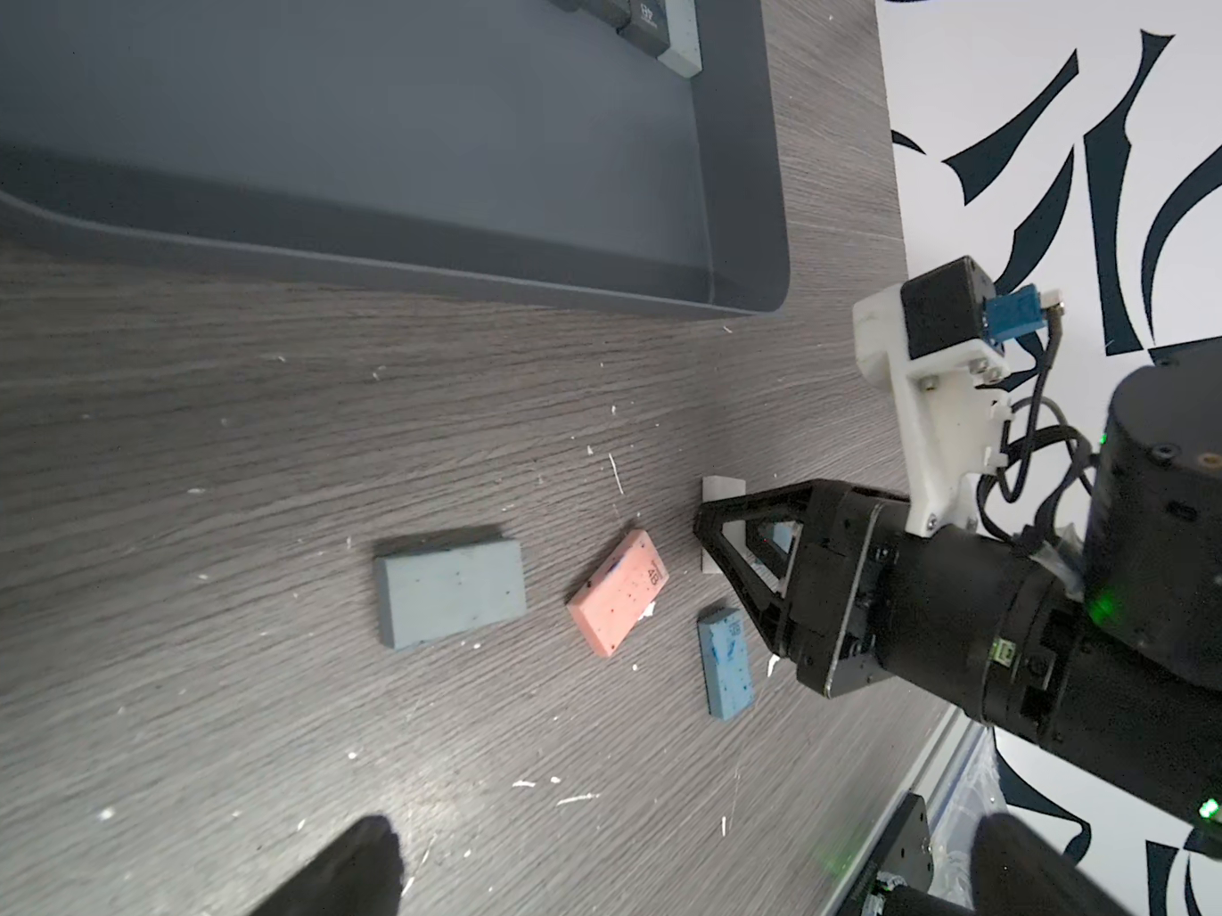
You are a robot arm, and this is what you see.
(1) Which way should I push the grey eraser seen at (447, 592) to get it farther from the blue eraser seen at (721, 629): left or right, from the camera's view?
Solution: left
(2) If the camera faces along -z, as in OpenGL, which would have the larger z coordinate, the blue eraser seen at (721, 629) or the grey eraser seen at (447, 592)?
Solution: the grey eraser
